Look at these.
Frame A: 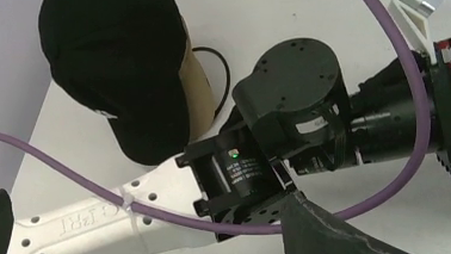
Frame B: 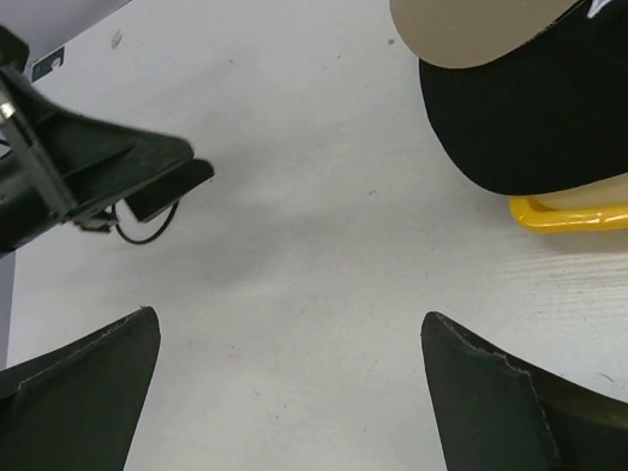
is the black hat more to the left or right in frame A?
left
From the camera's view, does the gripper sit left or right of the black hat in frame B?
left
